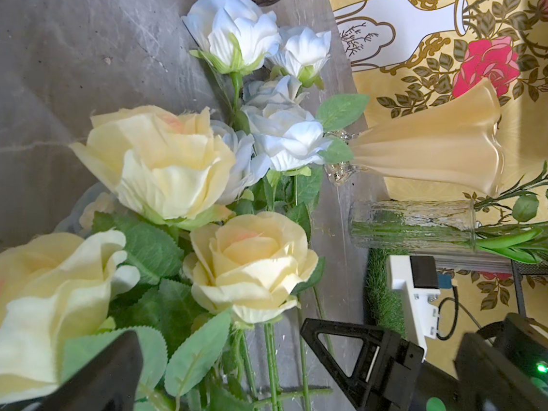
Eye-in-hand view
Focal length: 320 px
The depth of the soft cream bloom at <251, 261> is 17.9 centimetres.
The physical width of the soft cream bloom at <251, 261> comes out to 7.6 centimetres.
